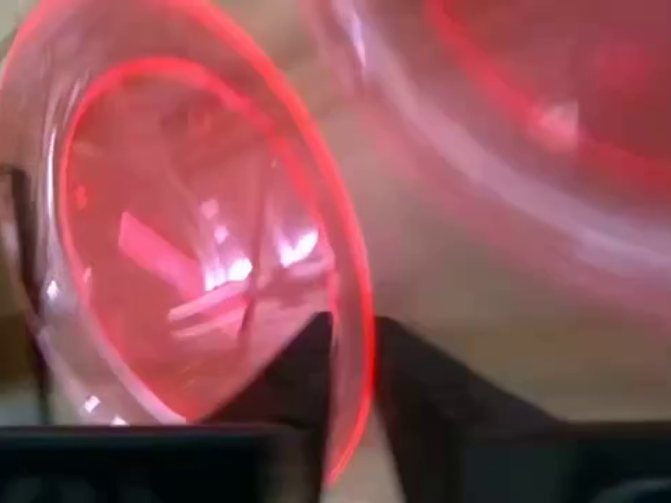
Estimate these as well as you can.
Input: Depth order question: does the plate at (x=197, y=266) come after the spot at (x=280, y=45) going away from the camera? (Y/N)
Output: Y.
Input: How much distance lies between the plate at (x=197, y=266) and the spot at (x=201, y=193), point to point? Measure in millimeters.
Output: Approximately 19 mm.
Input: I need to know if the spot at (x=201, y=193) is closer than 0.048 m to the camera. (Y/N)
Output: N.
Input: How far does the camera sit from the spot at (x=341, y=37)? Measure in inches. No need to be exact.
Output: Approximately 3 in.
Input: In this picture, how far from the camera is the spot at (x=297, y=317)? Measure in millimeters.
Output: 106 mm, roughly.
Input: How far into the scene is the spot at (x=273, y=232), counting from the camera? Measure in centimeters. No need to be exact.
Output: 10 cm, roughly.
